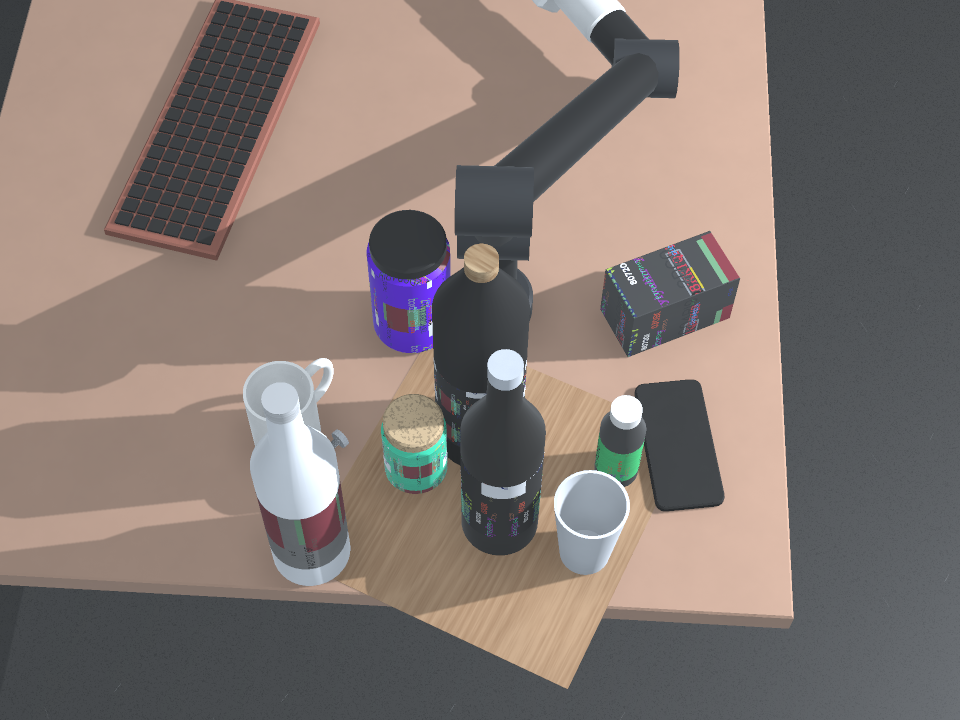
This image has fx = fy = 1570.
Question: How far is the jar @ (406, 277) from where the picture was taken in feet?
Answer: About 5.0 feet

Question: What's the depth of pixel (655, 495) in this frame in feet?
Answer: About 5.1 feet

Question: Between the keyboard @ (213, 129) and the cup @ (589, 515), what's closest to the camera?
Answer: The cup

Question: Tell me which of pixel (39, 606) and pixel (637, 463) is more distant from the lens.
Answer: Pixel (39, 606)

Question: What's the range from the camera to the bottle @ (501, 461) in feet?
Answer: About 4.5 feet

Question: which one is more distant pixel (725, 275) or pixel (373, 660)
Answer: Pixel (373, 660)

